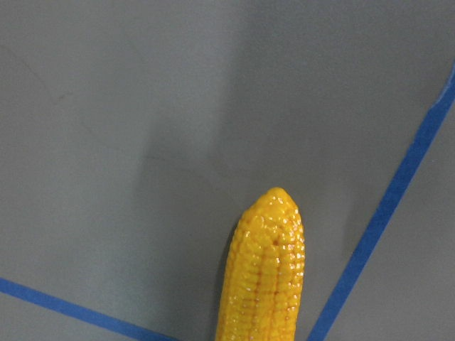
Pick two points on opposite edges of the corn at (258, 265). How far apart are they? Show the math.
Physical size ~ 3.9 cm
Edges: (227, 261), (303, 272)
Apparent size = sqrt((303 - 227)**2 + (272 - 261)**2) = 77 px
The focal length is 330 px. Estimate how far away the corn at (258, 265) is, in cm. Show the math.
Distance = focal length * physical size / apparent size = 330 * 3.9 / 77 = 16.7 cm
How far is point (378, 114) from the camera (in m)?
0.173
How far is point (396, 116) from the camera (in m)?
0.173
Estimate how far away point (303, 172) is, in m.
0.182
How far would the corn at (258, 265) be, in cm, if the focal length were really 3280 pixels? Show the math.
Distance = focal length * physical size / apparent size = 3280 * 3.9 / 77 = 166.1 cm
